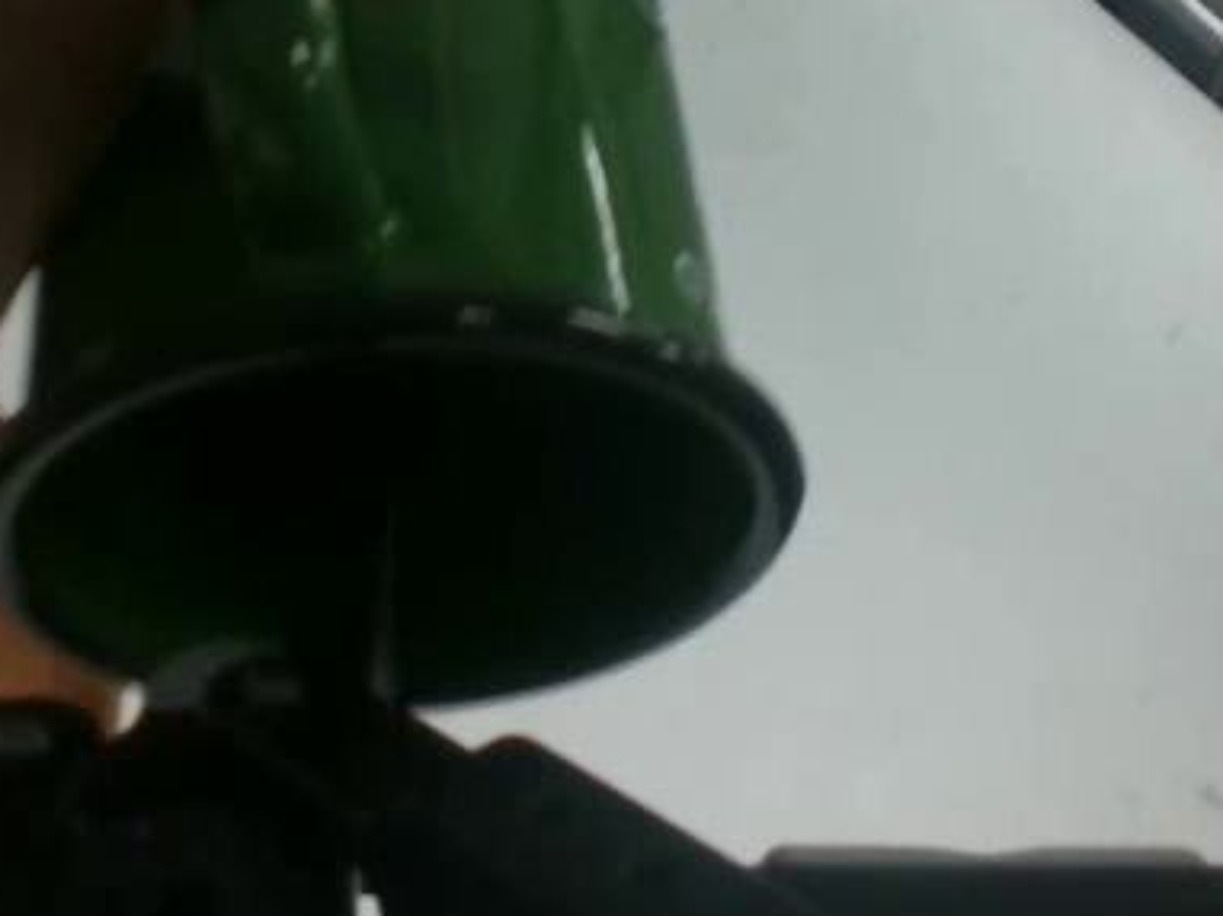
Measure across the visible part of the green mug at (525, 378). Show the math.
True span ≈ 8.4 cm
Edges: (109, 155), (792, 521)
Span in the image = √((792 - 109)² + (521 - 155)²) = 775 px
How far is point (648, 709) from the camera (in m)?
0.474
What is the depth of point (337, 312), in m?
0.183
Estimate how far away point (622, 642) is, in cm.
23.6
